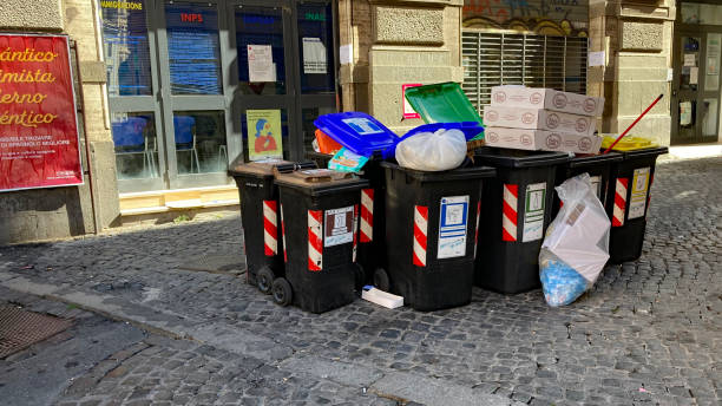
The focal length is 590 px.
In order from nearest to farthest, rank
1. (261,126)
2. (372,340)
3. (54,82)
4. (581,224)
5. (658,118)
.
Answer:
1. (372,340)
2. (581,224)
3. (54,82)
4. (261,126)
5. (658,118)

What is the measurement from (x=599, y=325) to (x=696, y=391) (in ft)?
3.33

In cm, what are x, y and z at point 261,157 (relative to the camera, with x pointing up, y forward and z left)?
(70, 915, 154)

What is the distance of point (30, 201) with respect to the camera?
7105 mm

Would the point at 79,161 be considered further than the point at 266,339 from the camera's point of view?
Yes

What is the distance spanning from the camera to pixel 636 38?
1228 cm

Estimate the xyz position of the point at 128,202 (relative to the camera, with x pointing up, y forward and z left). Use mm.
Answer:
(8, 8031, 3162)

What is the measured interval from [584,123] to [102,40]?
596 cm

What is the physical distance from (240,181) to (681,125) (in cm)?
1367

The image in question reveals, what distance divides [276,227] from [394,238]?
1.01 meters

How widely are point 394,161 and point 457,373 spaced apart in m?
1.90

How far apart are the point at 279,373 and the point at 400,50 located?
6.65 metres

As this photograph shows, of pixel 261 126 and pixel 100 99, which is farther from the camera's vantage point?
pixel 261 126

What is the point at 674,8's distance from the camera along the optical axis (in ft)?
41.6

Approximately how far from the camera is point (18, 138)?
689 centimetres

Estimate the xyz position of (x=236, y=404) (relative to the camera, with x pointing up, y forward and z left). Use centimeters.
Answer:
(-111, 328, 69)

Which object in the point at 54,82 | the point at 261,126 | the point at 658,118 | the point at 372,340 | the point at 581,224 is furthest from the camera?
the point at 658,118

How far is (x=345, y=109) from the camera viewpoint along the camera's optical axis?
9406mm

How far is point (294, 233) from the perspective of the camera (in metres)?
4.58

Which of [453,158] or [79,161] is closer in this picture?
[453,158]

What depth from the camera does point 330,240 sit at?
4.50 metres

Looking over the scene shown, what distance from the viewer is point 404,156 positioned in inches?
173

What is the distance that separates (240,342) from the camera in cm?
407
